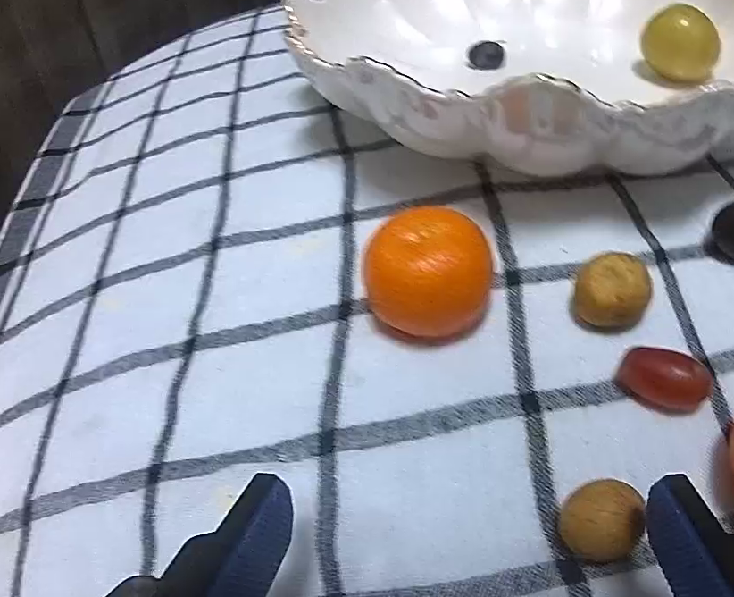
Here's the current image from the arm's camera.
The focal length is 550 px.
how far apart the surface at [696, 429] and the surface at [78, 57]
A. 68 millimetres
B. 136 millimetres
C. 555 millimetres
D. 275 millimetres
C.
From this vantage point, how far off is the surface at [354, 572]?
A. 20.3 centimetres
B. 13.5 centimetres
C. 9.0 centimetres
B.
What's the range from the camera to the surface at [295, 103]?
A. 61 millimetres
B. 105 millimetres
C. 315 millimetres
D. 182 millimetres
C.
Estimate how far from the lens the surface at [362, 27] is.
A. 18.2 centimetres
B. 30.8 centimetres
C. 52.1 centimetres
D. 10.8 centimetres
B.
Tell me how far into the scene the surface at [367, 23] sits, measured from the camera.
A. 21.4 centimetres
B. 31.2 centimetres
B.
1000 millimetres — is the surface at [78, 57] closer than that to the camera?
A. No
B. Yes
B.
